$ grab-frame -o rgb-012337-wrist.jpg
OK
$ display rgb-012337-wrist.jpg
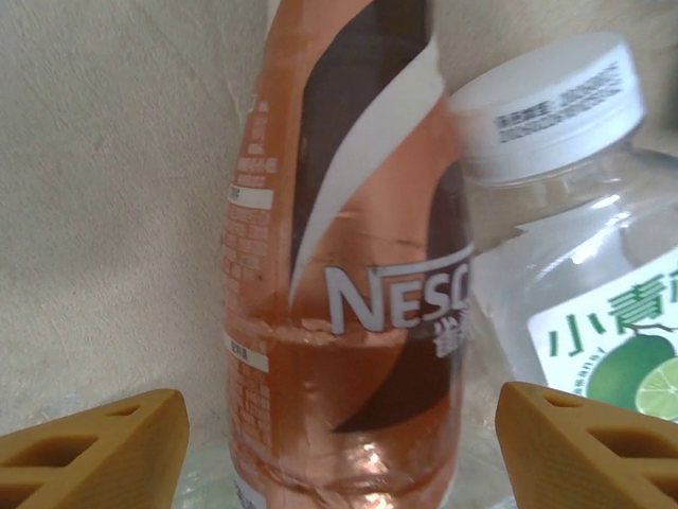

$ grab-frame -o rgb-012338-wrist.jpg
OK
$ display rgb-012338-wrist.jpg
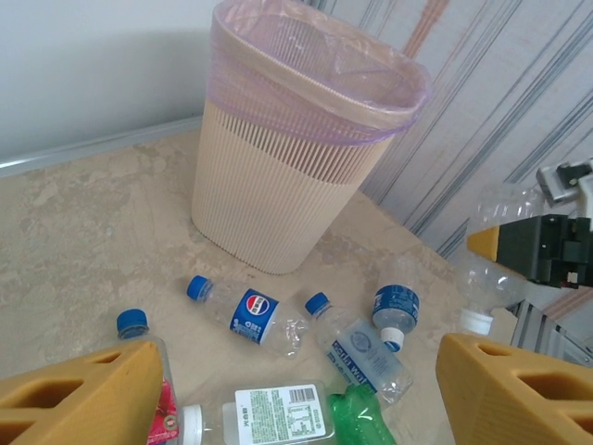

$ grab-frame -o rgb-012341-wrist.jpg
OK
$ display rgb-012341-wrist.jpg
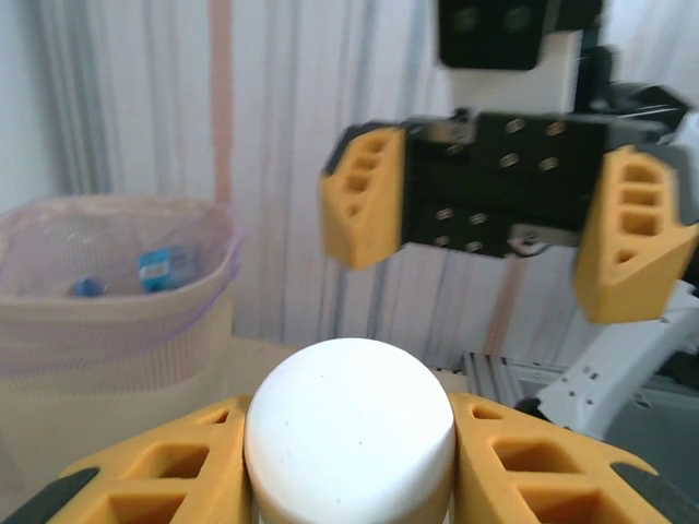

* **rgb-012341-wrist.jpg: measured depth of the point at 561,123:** 17.0cm
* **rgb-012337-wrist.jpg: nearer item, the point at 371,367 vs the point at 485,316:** The point at 371,367
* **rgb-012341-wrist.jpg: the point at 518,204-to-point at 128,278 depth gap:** 37.2cm
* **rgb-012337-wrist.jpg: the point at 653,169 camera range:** 9.2cm
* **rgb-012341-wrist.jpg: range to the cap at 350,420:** 7.5cm
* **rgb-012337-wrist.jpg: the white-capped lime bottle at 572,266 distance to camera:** 9.3cm
